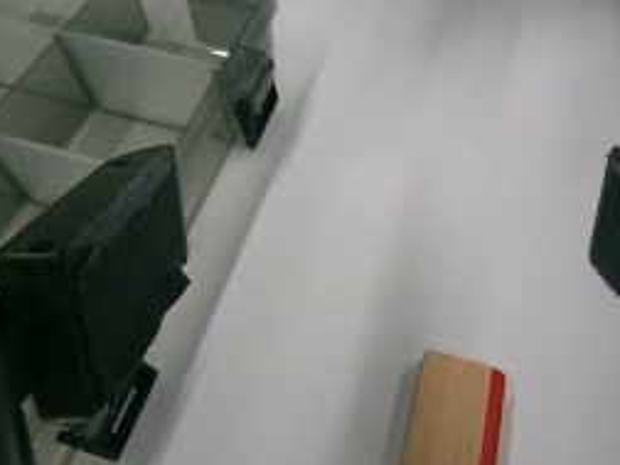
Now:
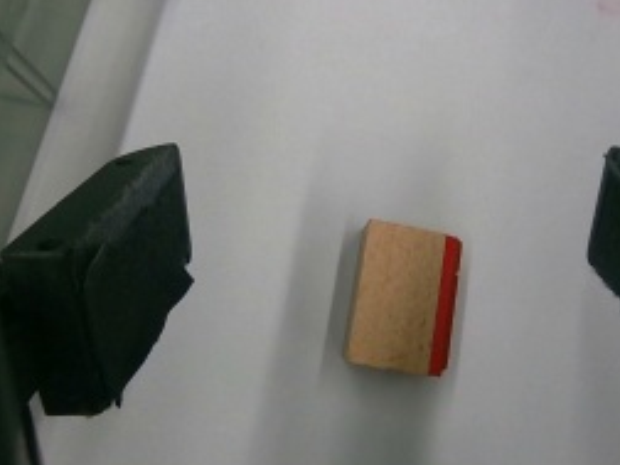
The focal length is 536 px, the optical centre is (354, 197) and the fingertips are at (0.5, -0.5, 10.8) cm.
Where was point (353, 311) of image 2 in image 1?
[409, 428]
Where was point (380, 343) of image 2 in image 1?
[432, 459]
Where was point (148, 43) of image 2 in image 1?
[258, 202]
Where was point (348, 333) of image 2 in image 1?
[403, 450]
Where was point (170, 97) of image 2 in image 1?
[272, 242]
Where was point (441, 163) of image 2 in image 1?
[489, 299]
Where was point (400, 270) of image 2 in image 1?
[451, 394]
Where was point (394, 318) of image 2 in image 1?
[445, 437]
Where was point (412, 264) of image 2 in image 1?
[462, 390]
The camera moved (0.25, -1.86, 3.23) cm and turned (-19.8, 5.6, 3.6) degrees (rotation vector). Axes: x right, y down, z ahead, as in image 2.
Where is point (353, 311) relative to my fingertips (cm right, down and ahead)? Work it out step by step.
Same point in image 1: (409, 428)
Lens distortion: small
Without the rotation = (409, 428) rotated by (19.8, -5.6, -3.6) degrees = (361, 227)
Disparity in y = 227 - 311 = -84 px
Pixels from centre = 227 - 197 = 30 px
Depth = (focal length × move down - pixels from centre × move ahead) / disparity = (536 × (-1.86) - 30 × 3.23) / (-84) = (-996.96 - 96.9) / (-84) = -1093.86 / (-84) = 13.0 cm
Right of the camera = (x - centre x) × depth / focal length = (353 - 354) × 13.0 / 536 = 0.0 cm
Down from the camera = (y - centre y) × depth / focal length = (311 - 197) × 13.0 / 536 = 2.8 cm
From the fingertips = (right, down, depth) - fingertips = (0.0, 2.8, 13.0) - (0.5, -0.5, 10.8) = (-0.5, 3.3, 2.2) cm
Between the fingers? no
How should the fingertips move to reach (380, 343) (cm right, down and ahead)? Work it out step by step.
Same point in image 1: (432, 459)
Lens distortion: small
Without the rotation = (432, 459) rotated by (19.8, -5.6, -3.6) degrees = (383, 251)
Disparity in y = 251 - 343 = -92 px
Pixels from centre = 251 - 197 = 54 px
Depth = (focal length × move down - pixels from centre × move ahead) / disparity = (536 × (-1.86) - 54 × 3.23) / (-92) = (-996.96 - 174.42) / (-92) = -1171.38 / (-92) = 12.7 cm
Right of the camera = (x - centre x) × depth / focal length = (380 - 354) × 12.7 / 536 = 0.6 cm
Down from the camera = (y - centre y) × depth / focal length = (343 - 197) × 12.7 / 536 = 3.5 cm
From the fingertips = (right, down, depth) - fingertips = (0.6, 3.5, 12.7) - (0.5, -0.5, 10.8) = (0.1, 4.0, 1.9) cm
Between the fingers? no
